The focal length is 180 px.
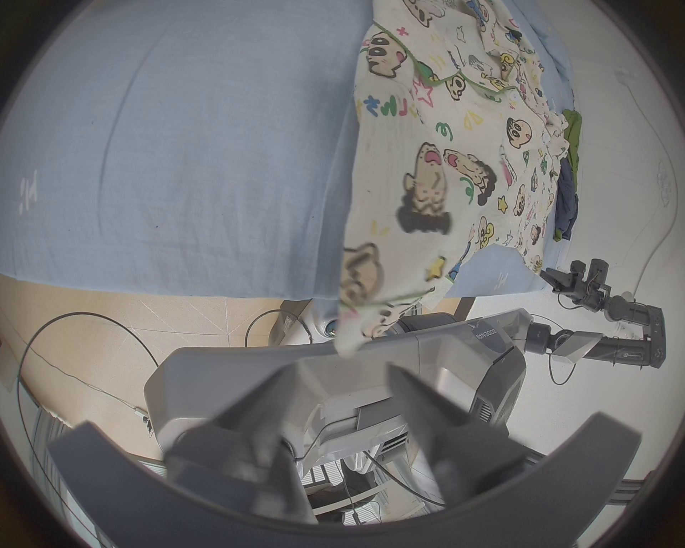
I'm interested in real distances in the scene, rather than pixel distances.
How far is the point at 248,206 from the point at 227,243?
0.026m

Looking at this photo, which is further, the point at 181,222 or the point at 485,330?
the point at 485,330

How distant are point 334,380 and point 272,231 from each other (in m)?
0.123

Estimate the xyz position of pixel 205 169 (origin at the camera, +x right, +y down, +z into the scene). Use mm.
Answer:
(-76, -59, 80)

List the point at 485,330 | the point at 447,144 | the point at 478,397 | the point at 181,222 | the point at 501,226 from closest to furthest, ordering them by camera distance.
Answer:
the point at 181,222
the point at 447,144
the point at 478,397
the point at 501,226
the point at 485,330

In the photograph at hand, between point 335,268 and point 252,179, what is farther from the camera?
point 335,268

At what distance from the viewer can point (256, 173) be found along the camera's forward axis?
0.303 ft

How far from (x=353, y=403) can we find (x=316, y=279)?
115 mm

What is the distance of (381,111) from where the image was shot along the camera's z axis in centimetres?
8.1

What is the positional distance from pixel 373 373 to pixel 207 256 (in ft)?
0.532

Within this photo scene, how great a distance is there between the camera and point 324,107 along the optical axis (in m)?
0.090

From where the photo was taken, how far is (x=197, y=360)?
0.366 feet

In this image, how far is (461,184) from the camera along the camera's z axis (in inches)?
4.62

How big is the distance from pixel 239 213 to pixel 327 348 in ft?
0.407

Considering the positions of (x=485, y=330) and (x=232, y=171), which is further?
(x=485, y=330)

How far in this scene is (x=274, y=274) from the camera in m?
0.120

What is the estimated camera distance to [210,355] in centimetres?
11.8

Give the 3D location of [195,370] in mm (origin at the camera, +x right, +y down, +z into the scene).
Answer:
(-111, 72, 107)

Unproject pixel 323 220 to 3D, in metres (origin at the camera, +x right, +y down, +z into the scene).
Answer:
(-0.012, -0.036, 0.119)

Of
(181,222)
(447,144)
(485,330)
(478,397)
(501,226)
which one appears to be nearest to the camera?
(181,222)

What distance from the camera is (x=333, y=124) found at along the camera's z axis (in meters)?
0.097

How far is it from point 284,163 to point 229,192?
3.6cm

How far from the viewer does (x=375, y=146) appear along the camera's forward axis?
89 mm
